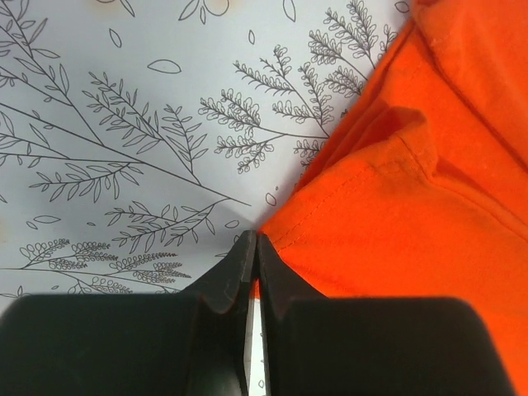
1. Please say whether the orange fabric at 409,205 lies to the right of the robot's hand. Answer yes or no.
yes
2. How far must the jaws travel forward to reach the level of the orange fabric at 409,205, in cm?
1.8 centimeters
